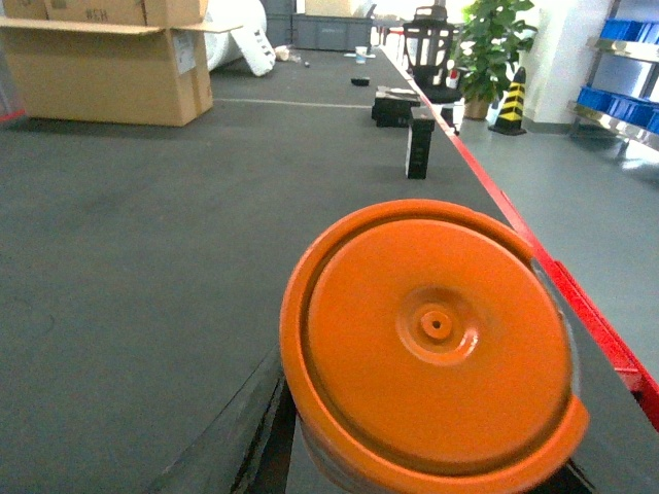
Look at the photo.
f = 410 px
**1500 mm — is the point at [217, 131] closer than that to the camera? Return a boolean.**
True

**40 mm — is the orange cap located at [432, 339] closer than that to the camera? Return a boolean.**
False

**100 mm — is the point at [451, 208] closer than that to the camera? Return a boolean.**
True

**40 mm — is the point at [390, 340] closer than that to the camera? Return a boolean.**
False

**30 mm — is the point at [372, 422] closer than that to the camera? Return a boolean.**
False

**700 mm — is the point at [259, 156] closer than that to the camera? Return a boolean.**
False

